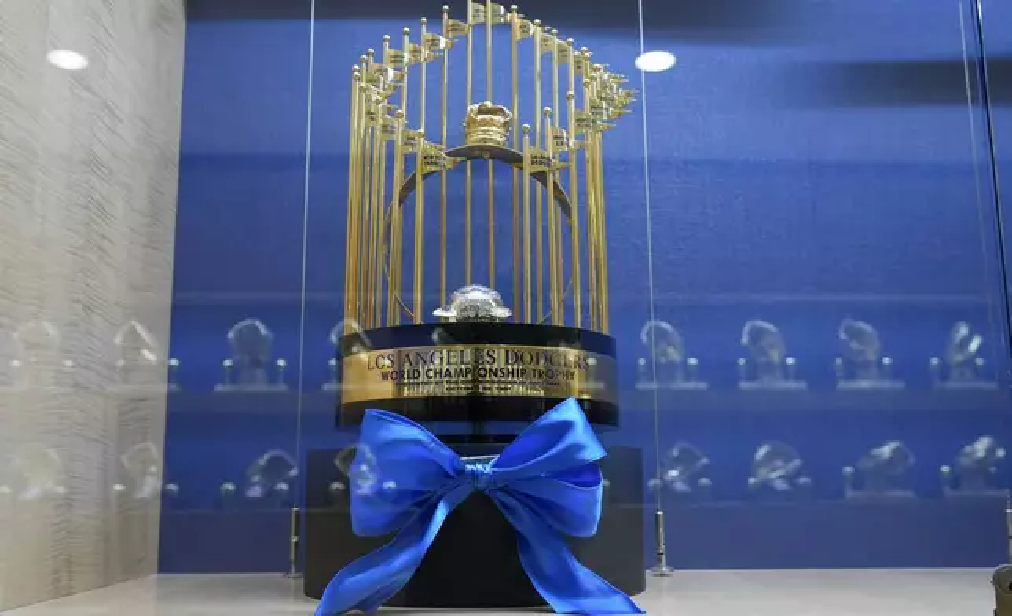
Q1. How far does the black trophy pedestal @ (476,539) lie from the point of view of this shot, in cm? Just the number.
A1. 119.6

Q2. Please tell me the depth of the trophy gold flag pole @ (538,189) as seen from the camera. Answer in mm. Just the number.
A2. 1470

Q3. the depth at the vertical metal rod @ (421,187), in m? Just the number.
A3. 1.427

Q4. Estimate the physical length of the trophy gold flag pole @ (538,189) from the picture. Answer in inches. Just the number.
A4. 11.5

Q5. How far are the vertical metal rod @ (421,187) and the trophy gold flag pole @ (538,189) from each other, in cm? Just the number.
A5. 11.9

